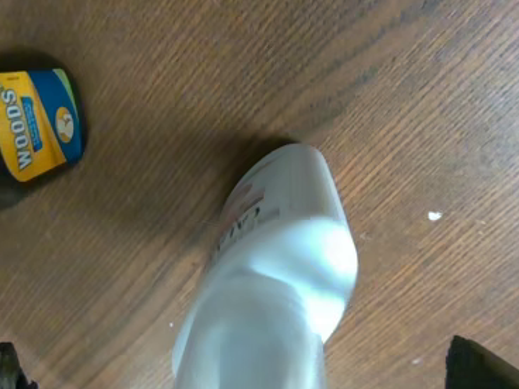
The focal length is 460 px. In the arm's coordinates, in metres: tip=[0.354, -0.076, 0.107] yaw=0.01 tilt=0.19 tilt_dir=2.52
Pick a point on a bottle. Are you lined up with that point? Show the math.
Bottle: pixel (261, 317)
Where the gripper would land: (214, 369)
Offset right in the picture: about 0.009 m
Offset up in the picture: about 0.010 m
Picture right, in the arm's axes = (cos(yaw), sin(yaw)) = (cos(0.01), sin(0.01)) = (1.000, 0.010)
Picture up, in the arm's axes = (-sin(yaw), cos(yaw)) = (-0.010, 1.000)
Move = offset right * picture right + offset up * picture up = 0.009 * (1.000, 0.010) + 0.010 * (-0.010, 1.000) = (0.009, 0.010) m
New position = tip + move = (0.354, -0.076) + (0.009, 0.010) = (0.363, -0.066) m
Length of the move = sqrt(0.009^2 + 0.010^2) = 0.013 m
Lined up (within 0.02 m)? 0.013 < 0.02, so yes
